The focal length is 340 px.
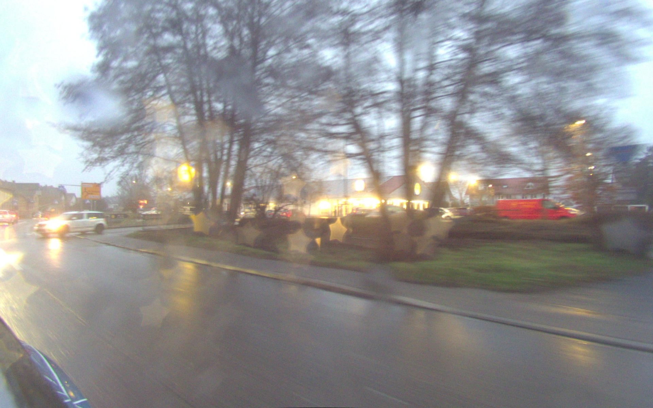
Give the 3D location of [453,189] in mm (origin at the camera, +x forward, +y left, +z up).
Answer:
(10619, -4124, 393)

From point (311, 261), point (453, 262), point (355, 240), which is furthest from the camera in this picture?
point (355, 240)

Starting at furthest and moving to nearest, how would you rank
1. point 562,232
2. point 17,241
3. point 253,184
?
point 17,241
point 253,184
point 562,232

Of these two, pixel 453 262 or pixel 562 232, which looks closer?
pixel 453 262

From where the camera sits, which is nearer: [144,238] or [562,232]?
[562,232]

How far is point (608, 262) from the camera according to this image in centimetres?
740

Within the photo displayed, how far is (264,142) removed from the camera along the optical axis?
9178 mm

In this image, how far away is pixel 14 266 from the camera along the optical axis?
9561 millimetres

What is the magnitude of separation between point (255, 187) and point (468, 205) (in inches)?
617

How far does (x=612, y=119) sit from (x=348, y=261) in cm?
882

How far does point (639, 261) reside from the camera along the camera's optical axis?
775 cm

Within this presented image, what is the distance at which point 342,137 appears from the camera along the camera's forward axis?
11546 millimetres

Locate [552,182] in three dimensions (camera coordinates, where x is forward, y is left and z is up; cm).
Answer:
(1842, -1254, 109)

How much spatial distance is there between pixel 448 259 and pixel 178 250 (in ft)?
32.0

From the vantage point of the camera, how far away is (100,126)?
553 inches

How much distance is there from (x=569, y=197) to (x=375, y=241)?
1187cm

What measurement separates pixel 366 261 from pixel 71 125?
1209 cm

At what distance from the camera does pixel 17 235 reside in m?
65.3

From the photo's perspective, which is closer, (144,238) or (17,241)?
(144,238)

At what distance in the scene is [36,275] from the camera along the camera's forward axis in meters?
8.08

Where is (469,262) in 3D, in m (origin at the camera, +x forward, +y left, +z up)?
(8.21, -3.59, -1.40)

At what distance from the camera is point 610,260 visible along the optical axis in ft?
25.0

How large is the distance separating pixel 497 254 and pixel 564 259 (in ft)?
6.27
